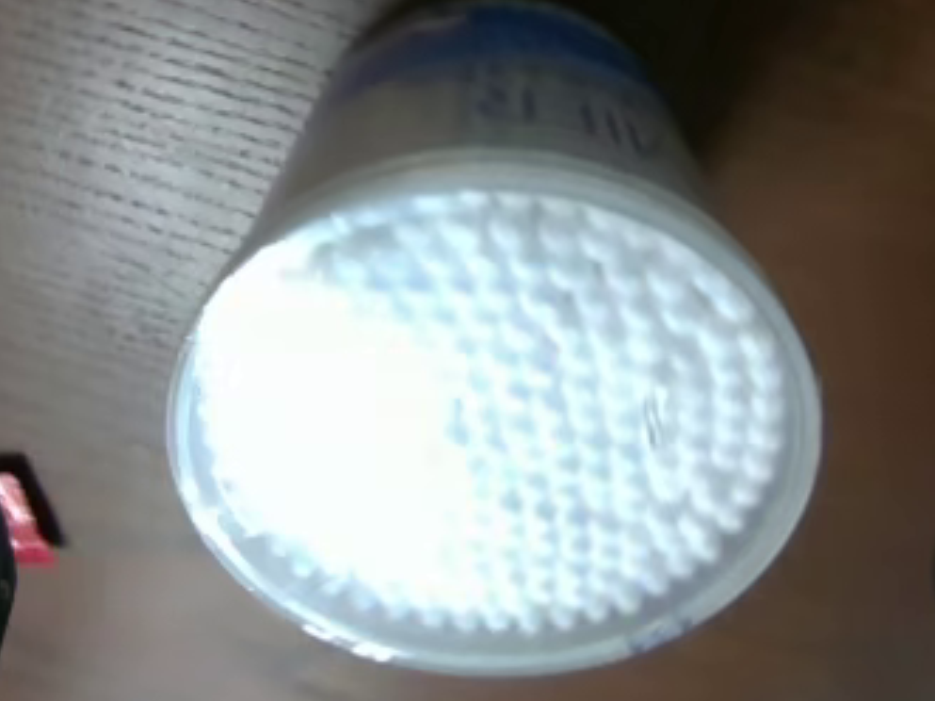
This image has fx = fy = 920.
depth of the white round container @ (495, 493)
About 0.116 metres

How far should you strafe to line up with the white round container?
Right 0.005 metres

